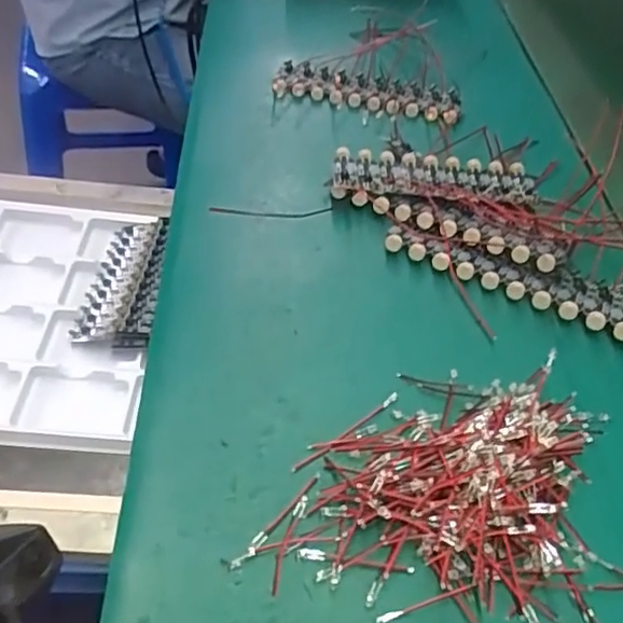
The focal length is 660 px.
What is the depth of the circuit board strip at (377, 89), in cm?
55.2
